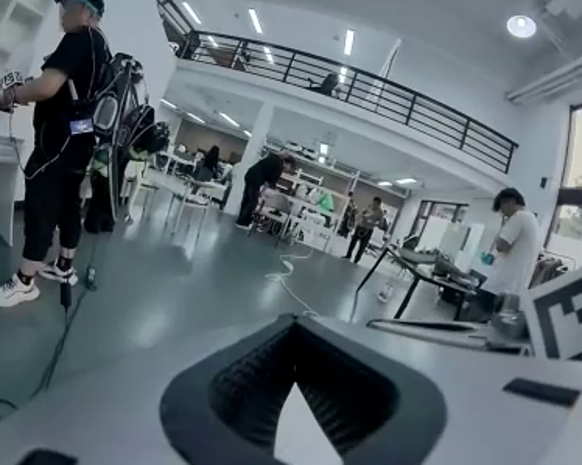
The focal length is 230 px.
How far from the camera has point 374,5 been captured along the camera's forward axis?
351.3 centimetres

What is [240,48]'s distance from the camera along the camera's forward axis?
4.453 metres

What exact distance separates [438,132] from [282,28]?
5.559m

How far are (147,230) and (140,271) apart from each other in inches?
37.41

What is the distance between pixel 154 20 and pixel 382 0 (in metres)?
4.696

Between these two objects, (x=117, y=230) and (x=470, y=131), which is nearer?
(x=117, y=230)

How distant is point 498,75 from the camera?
347.6cm

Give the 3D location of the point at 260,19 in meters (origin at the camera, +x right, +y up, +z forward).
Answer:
(-0.952, 6.411, 5.364)

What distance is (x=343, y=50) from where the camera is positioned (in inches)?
222.87

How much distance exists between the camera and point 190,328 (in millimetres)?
1435

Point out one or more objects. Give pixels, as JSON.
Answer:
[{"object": "person", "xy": [63, 148]}]

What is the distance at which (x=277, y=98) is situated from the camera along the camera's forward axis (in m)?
4.138

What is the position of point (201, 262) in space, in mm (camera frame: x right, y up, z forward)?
(-936, -325, 2404)

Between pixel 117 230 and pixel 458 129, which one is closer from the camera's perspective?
pixel 117 230

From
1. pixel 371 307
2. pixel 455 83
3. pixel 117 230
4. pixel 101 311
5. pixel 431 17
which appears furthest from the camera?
pixel 455 83

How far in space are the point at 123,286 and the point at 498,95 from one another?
7.416m

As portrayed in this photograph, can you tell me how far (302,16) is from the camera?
4.748 metres

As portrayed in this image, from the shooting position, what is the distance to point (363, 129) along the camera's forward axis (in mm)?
4047
